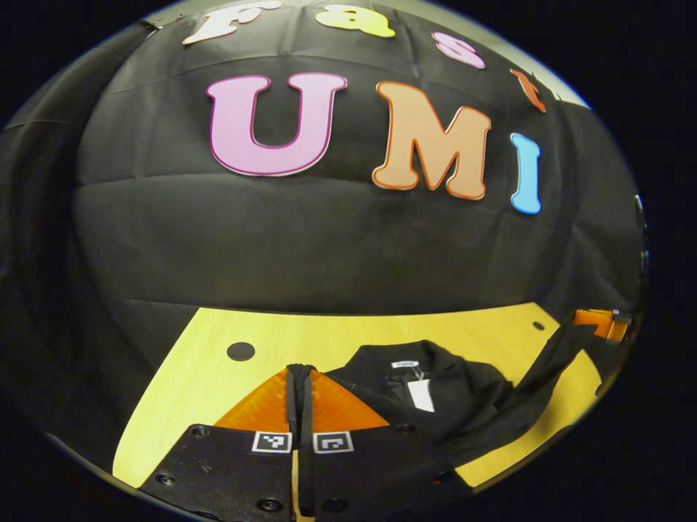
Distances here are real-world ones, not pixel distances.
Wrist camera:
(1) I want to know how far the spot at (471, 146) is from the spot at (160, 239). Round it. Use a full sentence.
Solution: The distance of the spot at (471, 146) from the spot at (160, 239) is about 0.76 m.
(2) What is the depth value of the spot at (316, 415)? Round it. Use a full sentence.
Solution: Along the camera's viewing axis, the spot at (316, 415) is 0.08 m out.
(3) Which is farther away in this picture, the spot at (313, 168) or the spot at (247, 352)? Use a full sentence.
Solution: Checking the spot at (313, 168) against the spot at (247, 352), the farther from the camera turns out to be the spot at (313, 168).
